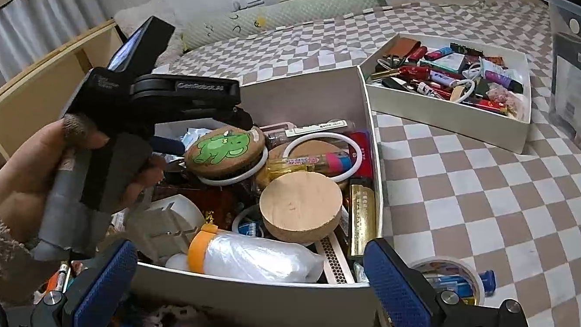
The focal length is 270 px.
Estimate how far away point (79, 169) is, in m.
0.15
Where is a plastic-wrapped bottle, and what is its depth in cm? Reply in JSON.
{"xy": [249, 257], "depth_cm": 15.7}
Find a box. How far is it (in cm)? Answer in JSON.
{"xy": [318, 98], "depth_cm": 32.0}
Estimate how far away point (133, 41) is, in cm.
17.9
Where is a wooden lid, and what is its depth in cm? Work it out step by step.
Location: (301, 207)
Opposite edges: (259, 201), (341, 213)
Size in pixels = sqrt((341 - 259)**2 + (213 - 201)**2) = 83 px
Physical size ~ 6.5 cm
Distance = focal length * physical size / size in pixels = 270 * 6.5 / 83 = 21.1 cm
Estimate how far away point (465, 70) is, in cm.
35.6
